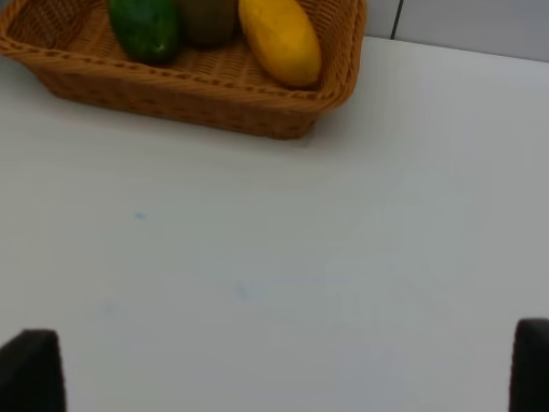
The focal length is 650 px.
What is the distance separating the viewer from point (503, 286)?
1.577 ft

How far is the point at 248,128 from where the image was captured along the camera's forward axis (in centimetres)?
55.6

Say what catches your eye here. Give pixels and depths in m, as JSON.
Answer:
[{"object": "tan basket", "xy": [192, 102], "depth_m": 0.534}]

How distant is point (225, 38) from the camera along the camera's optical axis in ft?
2.061

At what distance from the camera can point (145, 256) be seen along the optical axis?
471 millimetres

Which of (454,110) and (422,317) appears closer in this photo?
(422,317)

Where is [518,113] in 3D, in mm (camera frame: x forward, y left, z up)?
(617, -228, 87)

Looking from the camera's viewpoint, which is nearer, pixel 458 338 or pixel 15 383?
pixel 15 383

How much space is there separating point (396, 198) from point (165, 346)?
222 mm

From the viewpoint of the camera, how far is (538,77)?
25.90 inches

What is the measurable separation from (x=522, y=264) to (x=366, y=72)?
0.245m

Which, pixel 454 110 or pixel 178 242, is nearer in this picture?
pixel 178 242

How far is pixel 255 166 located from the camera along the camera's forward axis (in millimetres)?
541

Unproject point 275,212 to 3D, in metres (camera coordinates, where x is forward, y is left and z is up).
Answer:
(0.509, -0.001, -0.005)

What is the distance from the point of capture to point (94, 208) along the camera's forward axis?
19.52 inches

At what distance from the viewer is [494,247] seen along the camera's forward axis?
1.657ft

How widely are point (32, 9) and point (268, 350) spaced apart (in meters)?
0.360

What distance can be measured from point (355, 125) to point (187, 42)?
0.186 metres
